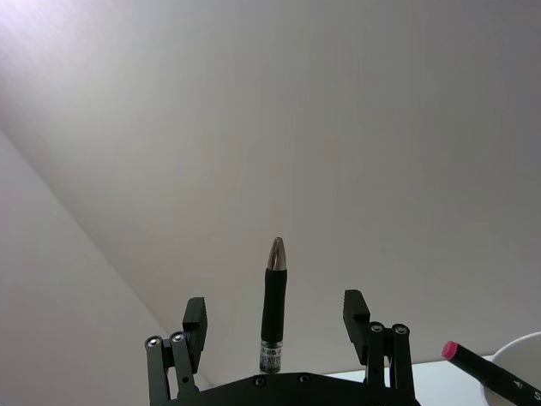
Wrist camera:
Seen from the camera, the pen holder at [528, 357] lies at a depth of 25.9 cm.
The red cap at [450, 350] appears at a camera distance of 25.4 cm.
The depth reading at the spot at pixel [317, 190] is 42.5 cm.
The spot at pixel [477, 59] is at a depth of 27.9 cm.
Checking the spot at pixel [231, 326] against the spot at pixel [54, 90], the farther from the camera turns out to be the spot at pixel [231, 326].
